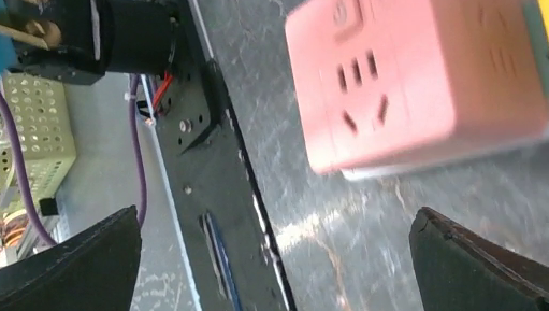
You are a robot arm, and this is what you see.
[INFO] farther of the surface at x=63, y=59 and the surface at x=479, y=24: the surface at x=63, y=59
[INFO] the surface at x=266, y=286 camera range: 0.332 m
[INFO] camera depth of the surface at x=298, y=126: 0.300 m
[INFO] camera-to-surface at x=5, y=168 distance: 0.717 m
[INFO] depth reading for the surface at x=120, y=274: 0.127 m
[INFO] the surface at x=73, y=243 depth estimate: 0.109 m
